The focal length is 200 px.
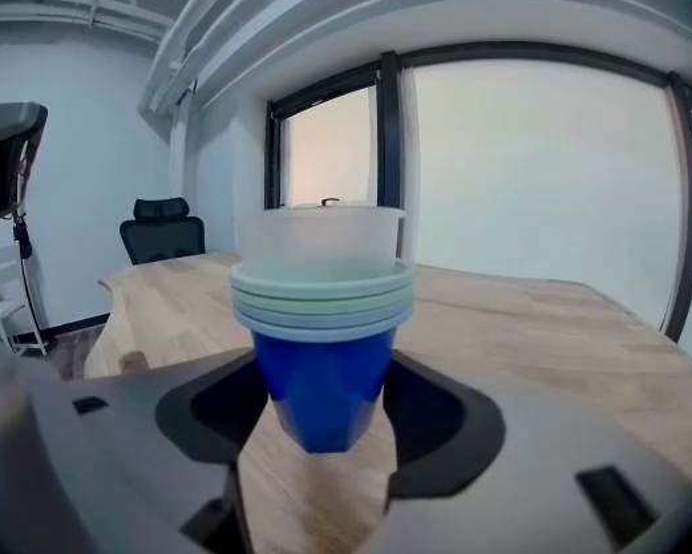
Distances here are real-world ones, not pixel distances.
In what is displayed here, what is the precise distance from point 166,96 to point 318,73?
1351 millimetres

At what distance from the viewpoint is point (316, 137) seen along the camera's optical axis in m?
1.074

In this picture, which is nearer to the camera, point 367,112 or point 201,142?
point 367,112

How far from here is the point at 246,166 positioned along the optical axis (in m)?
1.098

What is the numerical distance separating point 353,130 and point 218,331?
1.172 meters

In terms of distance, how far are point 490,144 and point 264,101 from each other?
58.22 inches

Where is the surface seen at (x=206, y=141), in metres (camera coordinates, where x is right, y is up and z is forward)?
(-1.132, 1.082, 1.168)

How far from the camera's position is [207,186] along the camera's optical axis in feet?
4.118

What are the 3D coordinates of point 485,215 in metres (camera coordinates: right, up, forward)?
(0.638, 0.257, 0.789)

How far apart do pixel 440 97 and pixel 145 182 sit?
2.385m

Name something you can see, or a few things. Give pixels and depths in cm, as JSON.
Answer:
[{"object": "cups", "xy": [320, 356], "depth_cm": 6.0}]

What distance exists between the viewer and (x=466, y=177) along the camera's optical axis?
0.780 m

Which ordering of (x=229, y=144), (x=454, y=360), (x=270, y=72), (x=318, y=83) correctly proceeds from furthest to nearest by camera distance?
(x=229, y=144) > (x=318, y=83) > (x=270, y=72) > (x=454, y=360)

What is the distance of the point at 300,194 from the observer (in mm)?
1254

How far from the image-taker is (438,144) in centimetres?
78.8

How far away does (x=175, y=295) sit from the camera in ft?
1.100

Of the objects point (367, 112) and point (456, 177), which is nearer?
point (456, 177)

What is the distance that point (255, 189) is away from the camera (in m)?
1.209
